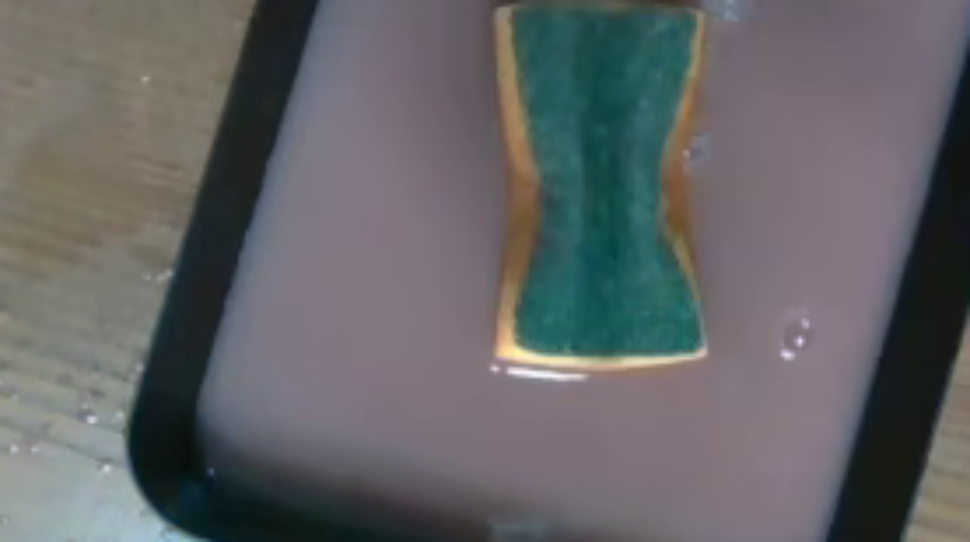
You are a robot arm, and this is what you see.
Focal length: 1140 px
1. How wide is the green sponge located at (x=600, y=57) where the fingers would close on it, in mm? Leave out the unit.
44
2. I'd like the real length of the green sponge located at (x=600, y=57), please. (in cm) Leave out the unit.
9.1
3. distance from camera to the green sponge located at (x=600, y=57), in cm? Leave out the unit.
28.4
